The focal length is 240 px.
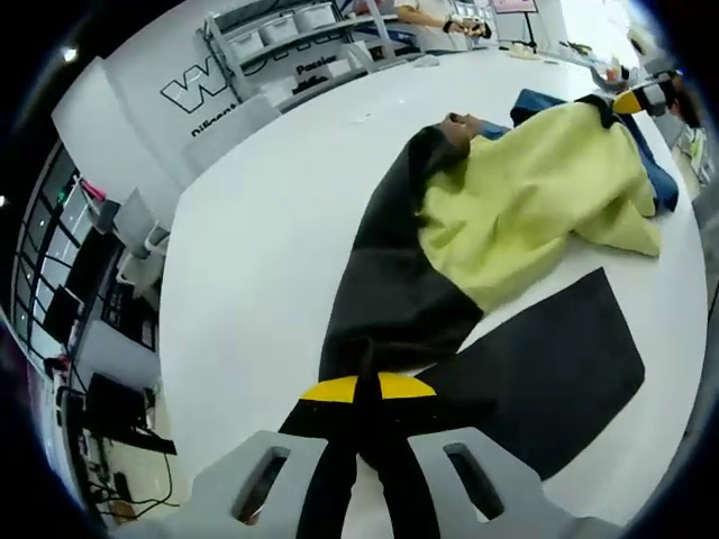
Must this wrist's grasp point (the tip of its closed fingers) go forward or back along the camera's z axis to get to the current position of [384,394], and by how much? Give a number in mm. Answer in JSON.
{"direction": "back", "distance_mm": 40}

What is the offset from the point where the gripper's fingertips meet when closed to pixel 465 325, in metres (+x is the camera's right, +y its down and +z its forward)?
(0.061, -0.019, 0.001)

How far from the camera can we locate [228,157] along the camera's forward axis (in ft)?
2.15

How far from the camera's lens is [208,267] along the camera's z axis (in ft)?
0.86

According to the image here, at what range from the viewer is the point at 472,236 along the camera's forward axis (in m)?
0.14

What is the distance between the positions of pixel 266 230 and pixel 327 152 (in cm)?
16.6

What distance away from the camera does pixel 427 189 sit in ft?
0.59

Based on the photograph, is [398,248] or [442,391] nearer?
[442,391]

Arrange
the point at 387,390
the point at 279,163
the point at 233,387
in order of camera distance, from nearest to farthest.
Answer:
the point at 387,390 → the point at 233,387 → the point at 279,163

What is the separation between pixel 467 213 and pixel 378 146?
0.19 meters

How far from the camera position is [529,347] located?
0.10m

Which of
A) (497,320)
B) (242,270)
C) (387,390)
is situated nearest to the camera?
(387,390)

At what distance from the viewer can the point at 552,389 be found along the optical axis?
8.3 centimetres

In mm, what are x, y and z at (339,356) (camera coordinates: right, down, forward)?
(-13, 46, 121)

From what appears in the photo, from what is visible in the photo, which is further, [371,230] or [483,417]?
[371,230]

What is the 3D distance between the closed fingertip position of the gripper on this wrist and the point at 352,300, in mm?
37

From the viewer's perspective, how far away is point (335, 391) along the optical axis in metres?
0.09

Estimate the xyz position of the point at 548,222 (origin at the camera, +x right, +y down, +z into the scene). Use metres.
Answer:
(0.117, -0.030, 0.116)

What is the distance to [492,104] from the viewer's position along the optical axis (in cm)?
29.4

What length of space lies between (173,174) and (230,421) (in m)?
2.53

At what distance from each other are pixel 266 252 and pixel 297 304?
0.09 meters

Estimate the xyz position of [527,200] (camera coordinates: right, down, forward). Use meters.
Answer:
(0.106, -0.045, 0.125)

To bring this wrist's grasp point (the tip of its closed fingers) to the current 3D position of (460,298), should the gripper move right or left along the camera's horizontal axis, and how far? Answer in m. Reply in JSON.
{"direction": "right", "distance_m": 0.057}

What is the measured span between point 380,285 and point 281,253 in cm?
12.0

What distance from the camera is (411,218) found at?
16.6 cm

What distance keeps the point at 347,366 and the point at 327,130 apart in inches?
17.20

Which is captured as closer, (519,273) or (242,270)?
(519,273)
